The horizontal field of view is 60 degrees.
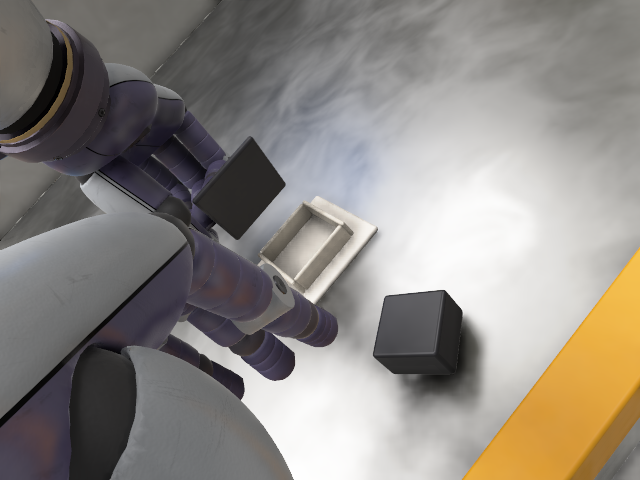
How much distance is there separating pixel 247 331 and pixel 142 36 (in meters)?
0.734

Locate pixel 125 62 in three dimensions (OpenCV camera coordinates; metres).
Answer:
(-0.281, -0.256, 0.794)

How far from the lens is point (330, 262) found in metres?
0.343

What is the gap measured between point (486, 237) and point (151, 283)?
0.725ft

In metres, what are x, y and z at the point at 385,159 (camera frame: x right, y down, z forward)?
(0.045, -0.055, 0.377)

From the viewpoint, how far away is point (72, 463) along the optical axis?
0.071 m

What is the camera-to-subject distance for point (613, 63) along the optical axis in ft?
1.008

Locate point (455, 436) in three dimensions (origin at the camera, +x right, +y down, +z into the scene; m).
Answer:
(0.058, 0.085, 0.237)

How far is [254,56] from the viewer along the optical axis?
2.059ft

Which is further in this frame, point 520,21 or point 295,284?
point 520,21

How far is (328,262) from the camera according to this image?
341 millimetres

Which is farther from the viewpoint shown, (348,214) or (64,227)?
(348,214)

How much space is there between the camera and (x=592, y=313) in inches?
8.46

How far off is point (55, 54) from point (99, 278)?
0.597ft

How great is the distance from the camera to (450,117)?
36.3cm

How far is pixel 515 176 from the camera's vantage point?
0.301 meters

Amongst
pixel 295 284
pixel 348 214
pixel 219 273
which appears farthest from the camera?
pixel 348 214

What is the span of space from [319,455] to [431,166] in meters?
0.184

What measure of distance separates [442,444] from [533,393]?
0.050m

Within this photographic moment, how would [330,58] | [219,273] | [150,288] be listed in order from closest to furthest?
[150,288], [219,273], [330,58]

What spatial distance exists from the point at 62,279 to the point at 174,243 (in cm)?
3.7

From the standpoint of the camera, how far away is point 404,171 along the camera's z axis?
358 millimetres
